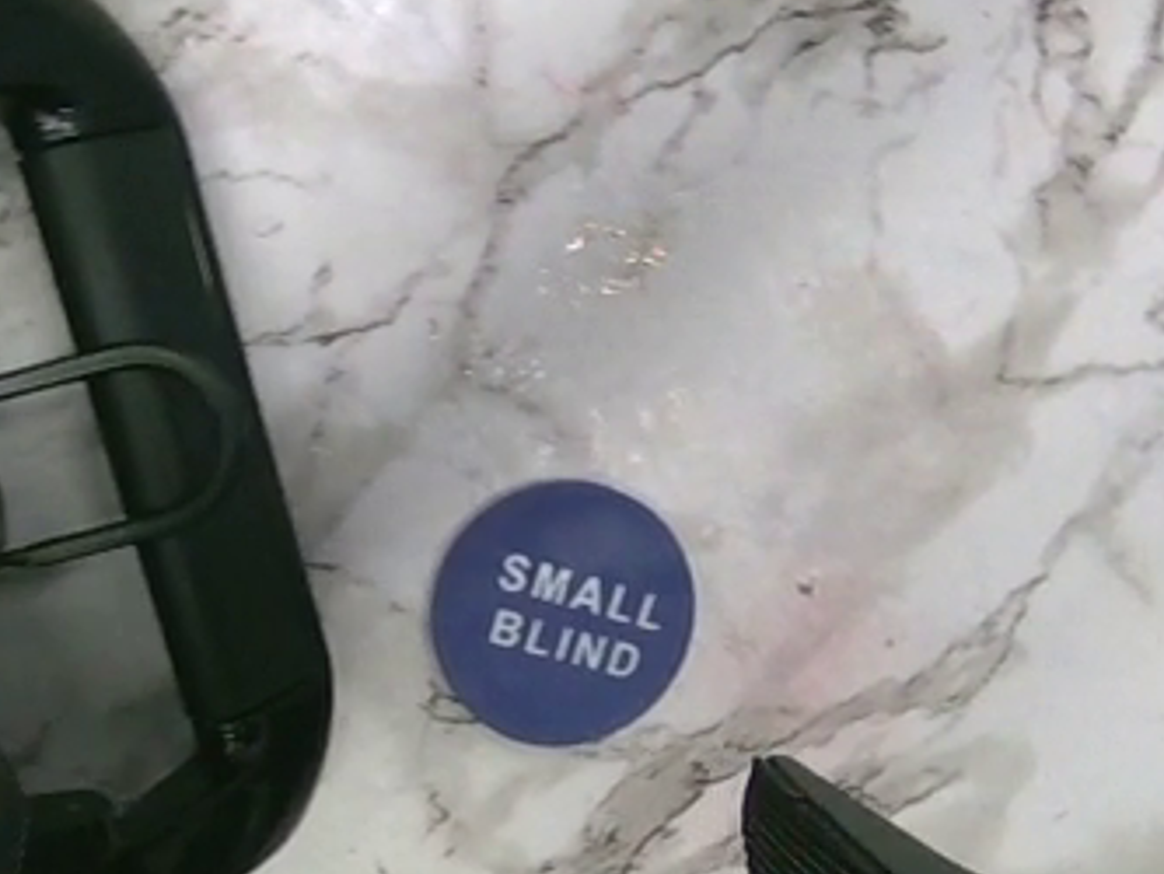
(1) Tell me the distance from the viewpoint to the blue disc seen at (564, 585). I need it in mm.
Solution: 242
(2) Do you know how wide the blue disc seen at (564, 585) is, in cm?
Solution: 4.8
